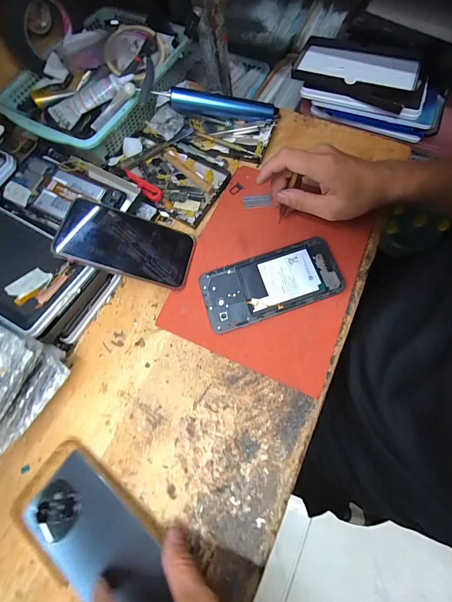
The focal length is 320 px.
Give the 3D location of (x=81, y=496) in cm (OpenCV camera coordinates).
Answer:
(-13.8, 18.2, 36.3)

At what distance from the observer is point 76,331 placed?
1.310ft

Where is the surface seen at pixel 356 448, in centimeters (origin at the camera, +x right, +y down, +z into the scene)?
(16.7, 17.6, 43.1)

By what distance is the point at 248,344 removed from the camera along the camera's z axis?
37.6 cm

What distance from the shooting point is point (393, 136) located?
0.435 m

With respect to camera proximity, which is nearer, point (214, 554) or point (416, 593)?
point (214, 554)

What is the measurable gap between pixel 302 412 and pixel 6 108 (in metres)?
0.538

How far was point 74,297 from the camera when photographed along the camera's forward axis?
0.371 meters

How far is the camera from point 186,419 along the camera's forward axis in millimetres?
372

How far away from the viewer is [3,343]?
306mm

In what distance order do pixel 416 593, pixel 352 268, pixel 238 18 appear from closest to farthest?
pixel 352 268
pixel 238 18
pixel 416 593

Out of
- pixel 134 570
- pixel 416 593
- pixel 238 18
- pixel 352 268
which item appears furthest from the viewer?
pixel 416 593

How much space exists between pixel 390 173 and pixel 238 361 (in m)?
0.263

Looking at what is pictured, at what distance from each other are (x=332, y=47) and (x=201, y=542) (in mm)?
643

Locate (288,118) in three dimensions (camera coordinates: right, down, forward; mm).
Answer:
(99, -287, 446)

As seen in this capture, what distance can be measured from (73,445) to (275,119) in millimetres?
479

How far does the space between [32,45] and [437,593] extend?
134.4 cm

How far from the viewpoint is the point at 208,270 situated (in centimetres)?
40.2

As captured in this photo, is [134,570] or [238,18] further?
[238,18]

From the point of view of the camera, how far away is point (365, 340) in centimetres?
35.9

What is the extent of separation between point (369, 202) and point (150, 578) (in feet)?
1.318

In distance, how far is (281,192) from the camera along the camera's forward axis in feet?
1.116

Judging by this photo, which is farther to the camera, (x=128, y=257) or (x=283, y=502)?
(x=128, y=257)
